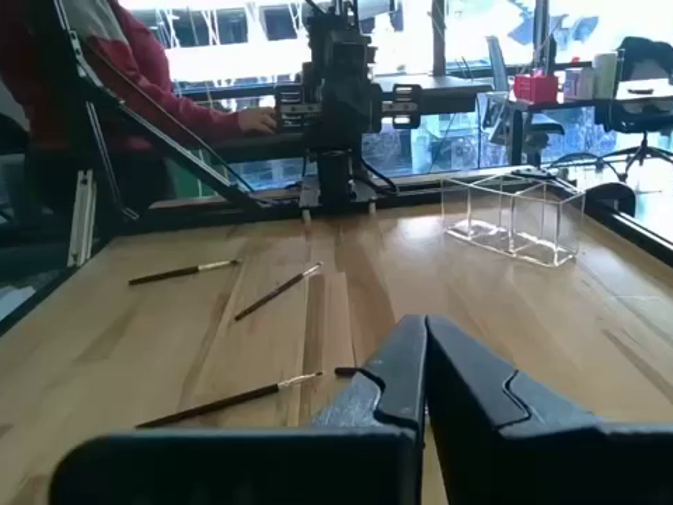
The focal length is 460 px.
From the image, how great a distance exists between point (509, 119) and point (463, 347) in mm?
2820

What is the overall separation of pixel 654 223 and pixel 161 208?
9.079 ft

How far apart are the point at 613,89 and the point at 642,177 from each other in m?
1.58

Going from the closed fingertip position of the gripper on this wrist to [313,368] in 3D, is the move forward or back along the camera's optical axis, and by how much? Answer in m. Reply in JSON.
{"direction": "forward", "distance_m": 0.286}

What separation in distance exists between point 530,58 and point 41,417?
3.62 m

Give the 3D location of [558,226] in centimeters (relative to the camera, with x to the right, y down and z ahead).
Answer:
(28.0, -3.3, 54.7)

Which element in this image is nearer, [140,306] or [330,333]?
[330,333]

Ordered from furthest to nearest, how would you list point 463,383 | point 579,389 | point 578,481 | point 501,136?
1. point 501,136
2. point 579,389
3. point 463,383
4. point 578,481

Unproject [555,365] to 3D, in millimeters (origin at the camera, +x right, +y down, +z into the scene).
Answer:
(180, 93, 354)

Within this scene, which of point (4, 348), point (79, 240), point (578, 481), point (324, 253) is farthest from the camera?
point (79, 240)

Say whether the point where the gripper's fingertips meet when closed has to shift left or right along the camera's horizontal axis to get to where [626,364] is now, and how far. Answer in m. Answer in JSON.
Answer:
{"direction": "right", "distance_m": 0.212}

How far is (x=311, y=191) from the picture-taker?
0.78 meters

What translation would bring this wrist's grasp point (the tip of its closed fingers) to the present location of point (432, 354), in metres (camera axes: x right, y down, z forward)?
(-0.004, 0.001, -0.021)

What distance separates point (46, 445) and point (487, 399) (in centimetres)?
38.9

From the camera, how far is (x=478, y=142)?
10.385 feet

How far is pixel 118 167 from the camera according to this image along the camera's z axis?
76.0cm

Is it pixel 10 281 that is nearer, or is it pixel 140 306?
pixel 140 306

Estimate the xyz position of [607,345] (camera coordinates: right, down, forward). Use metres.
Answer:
(0.233, 0.080, 0.367)

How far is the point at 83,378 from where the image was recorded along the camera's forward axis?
1.390ft

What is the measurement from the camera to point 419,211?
0.72 m

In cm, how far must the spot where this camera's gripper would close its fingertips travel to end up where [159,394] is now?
34.0

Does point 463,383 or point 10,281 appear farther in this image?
point 10,281

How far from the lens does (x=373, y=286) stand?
1.683 ft

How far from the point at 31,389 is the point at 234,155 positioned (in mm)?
761

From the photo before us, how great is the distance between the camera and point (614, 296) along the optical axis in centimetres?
43.1

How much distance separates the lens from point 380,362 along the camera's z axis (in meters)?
0.08

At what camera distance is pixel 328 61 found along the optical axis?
0.55m
